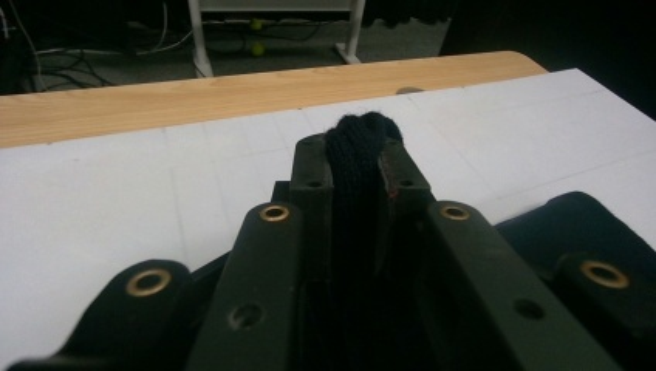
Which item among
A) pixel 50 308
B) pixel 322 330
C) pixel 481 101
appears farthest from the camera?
pixel 481 101

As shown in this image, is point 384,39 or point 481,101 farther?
point 384,39

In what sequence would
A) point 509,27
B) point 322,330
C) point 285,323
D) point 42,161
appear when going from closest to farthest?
point 285,323 → point 322,330 → point 42,161 → point 509,27

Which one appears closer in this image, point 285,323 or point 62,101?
point 285,323

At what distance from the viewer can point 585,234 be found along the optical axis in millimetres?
225

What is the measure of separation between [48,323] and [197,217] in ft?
0.303

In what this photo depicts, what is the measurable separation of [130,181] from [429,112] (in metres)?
0.279

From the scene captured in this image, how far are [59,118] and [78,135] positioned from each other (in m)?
0.032

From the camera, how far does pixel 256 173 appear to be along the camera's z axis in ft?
0.849

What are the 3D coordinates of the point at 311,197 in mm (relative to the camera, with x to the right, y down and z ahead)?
(-4, 3, 83)

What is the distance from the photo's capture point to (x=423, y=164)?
29.2 centimetres

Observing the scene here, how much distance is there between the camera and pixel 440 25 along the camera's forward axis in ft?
7.476

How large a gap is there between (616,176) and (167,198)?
40.0 centimetres

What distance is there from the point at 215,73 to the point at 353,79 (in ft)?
4.162

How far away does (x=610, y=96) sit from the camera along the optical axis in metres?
0.423

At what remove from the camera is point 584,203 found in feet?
0.798

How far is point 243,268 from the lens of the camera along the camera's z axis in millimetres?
60

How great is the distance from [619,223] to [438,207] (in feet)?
0.780

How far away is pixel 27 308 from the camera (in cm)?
17.4

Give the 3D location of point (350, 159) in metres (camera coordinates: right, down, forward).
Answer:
(0.007, -0.008, 0.102)

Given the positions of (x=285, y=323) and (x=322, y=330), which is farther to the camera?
(x=322, y=330)

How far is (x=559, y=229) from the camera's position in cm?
22.6

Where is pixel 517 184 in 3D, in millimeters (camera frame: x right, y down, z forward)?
(168, 0, 293)
